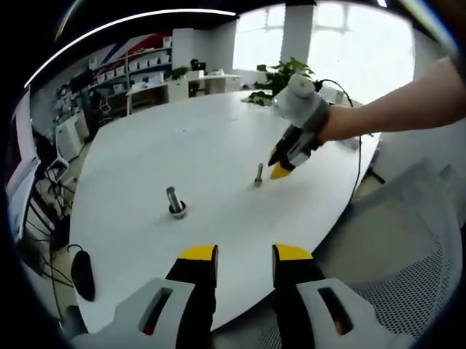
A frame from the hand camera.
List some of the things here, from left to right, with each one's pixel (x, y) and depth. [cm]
white desk: [135, 89], 205.8 cm
white storage bin: [143, 64], 296.1 cm
white storage bin: [154, 61], 313.4 cm
white desk: [155, 184], 33.8 cm
white storage bin: [164, 59], 326.6 cm
metal bolt: [174, 201], 25.4 cm
green potted plant: [177, 73], 242.6 cm
white cabinet: [178, 90], 234.8 cm
white storage bin: [191, 75], 245.5 cm
metal bolt: [258, 180], 35.4 cm
green potted plant: [277, 77], 78.5 cm

